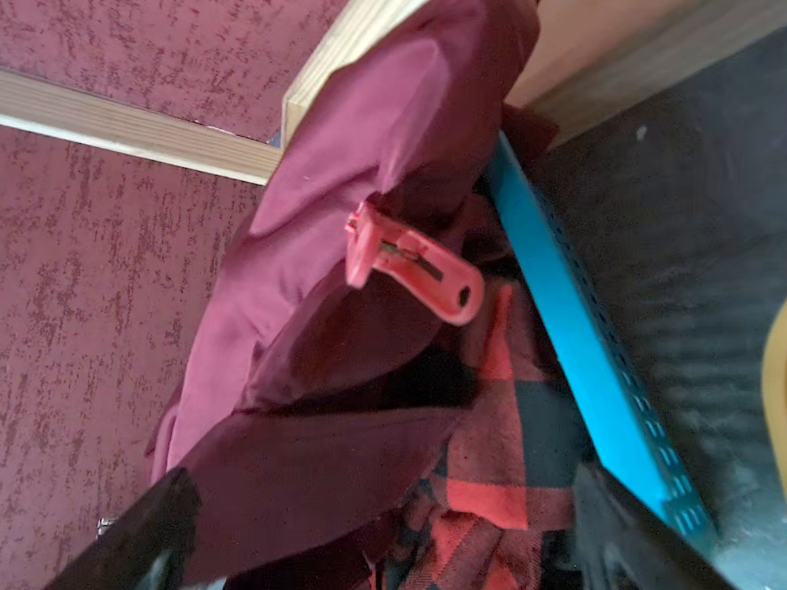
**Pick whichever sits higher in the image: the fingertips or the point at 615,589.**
the fingertips

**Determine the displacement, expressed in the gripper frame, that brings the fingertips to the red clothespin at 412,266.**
0.3in to the right / 0.9in up / 2.0in forward

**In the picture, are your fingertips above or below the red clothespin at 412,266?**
below

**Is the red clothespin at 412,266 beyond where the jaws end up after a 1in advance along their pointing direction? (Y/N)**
Y

